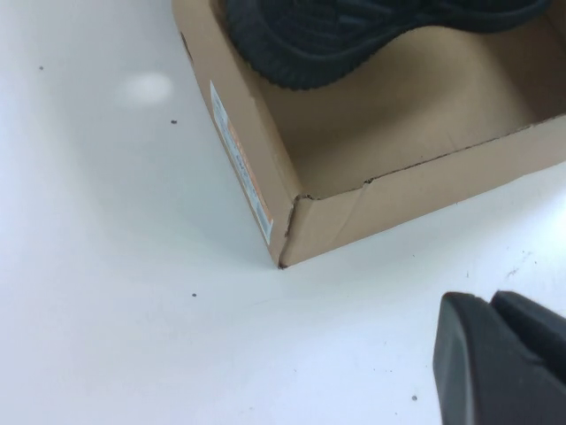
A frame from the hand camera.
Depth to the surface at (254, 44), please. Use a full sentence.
From where the picture was taken, the surface at (254, 44) is about 30.2 centimeters away.
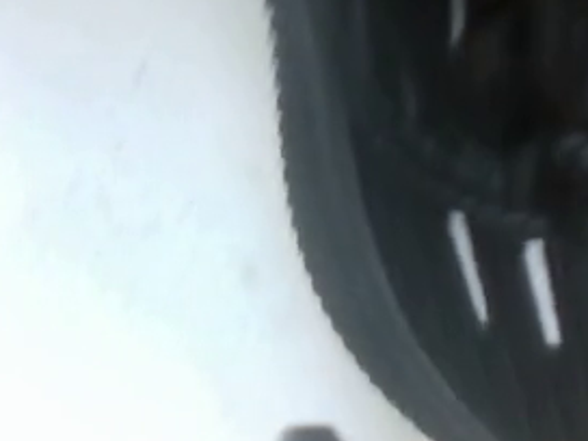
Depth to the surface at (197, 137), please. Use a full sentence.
From where the picture was taken, the surface at (197, 137) is about 41.6 centimeters away.
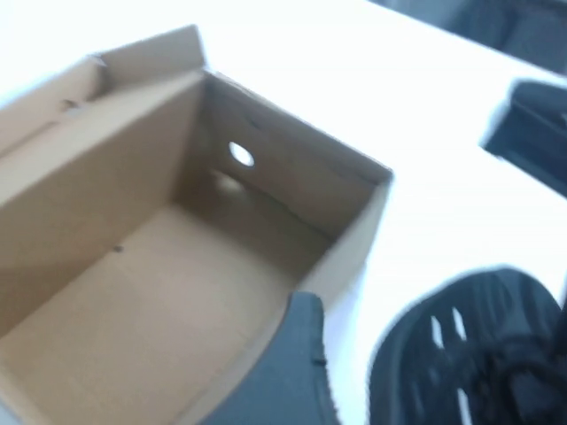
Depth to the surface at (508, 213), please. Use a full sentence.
From where the picture was taken, the surface at (508, 213) is about 58.2 centimeters away.
